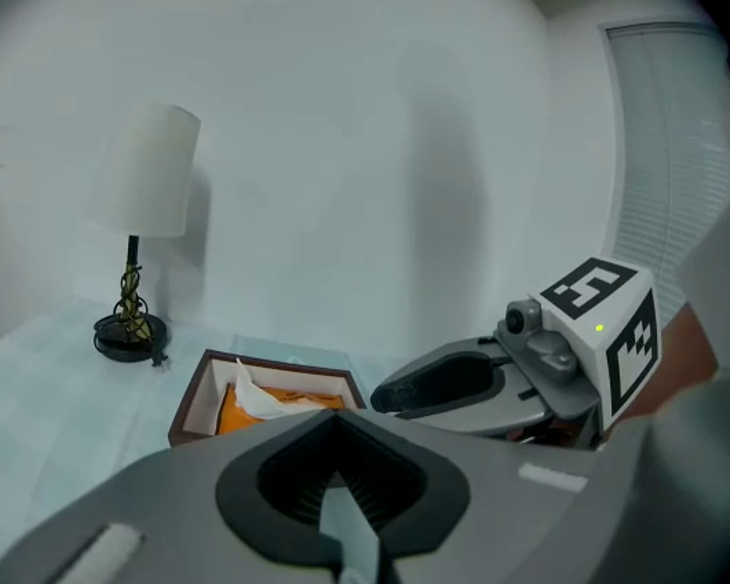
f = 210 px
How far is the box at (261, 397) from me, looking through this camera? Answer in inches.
5.9 inches
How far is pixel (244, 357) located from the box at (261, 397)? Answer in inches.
3.8 inches
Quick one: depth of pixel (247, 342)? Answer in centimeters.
39.6 centimeters
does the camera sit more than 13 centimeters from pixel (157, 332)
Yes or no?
yes
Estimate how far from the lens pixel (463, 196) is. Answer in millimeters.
505 millimeters
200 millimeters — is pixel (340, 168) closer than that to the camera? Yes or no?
no
